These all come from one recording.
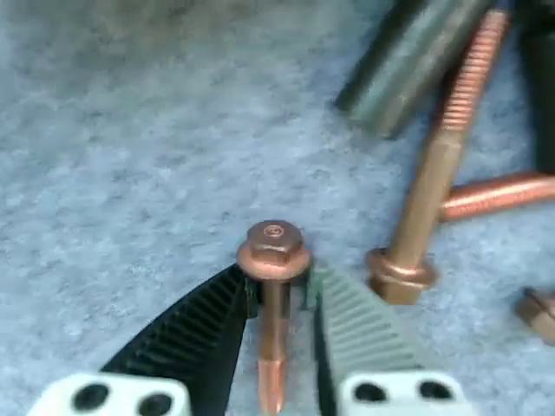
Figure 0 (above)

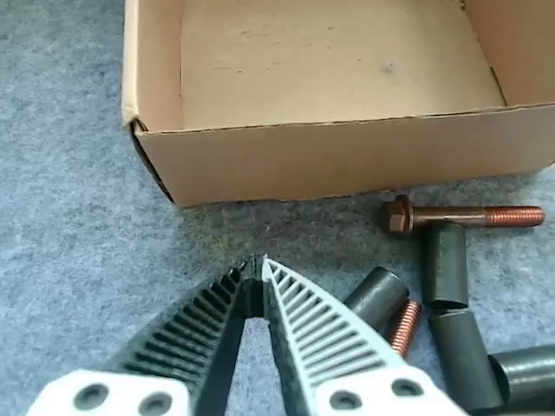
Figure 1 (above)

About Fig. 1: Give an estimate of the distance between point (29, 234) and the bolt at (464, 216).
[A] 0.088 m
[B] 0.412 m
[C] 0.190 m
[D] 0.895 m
C
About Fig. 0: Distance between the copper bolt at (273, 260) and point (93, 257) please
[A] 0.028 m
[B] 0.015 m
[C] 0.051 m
C
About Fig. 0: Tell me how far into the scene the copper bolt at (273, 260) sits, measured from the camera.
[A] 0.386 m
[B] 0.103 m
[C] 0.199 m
B
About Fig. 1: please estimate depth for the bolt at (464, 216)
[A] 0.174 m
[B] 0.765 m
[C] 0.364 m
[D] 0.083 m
A
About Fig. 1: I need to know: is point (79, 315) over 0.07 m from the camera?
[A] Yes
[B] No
A
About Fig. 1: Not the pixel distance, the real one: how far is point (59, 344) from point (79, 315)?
0.013 m
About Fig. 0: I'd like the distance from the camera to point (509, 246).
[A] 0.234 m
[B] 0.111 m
B
